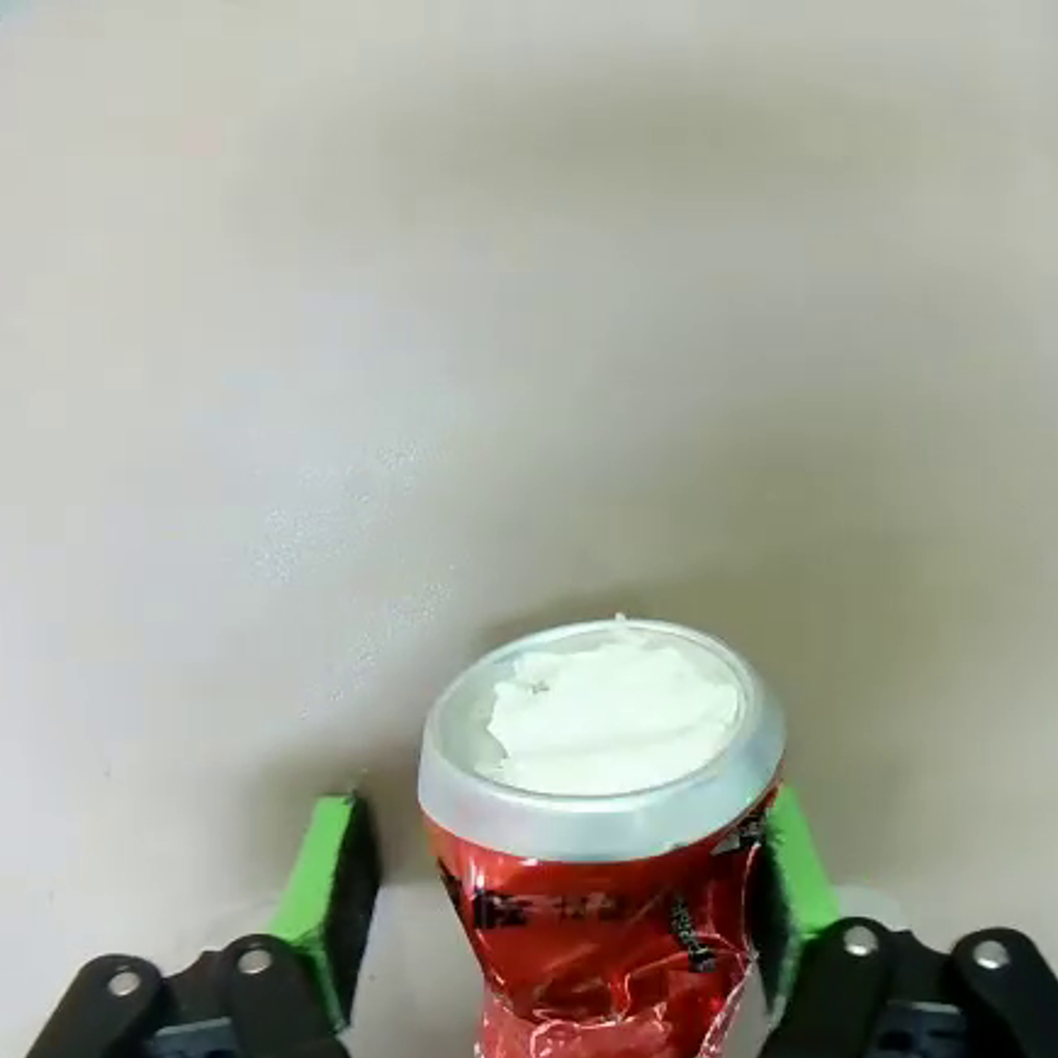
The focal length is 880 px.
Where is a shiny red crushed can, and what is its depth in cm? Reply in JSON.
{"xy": [599, 901], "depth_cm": 11.3}
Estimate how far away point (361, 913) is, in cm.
12.9
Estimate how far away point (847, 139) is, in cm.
11.7
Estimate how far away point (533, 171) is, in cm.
12.0
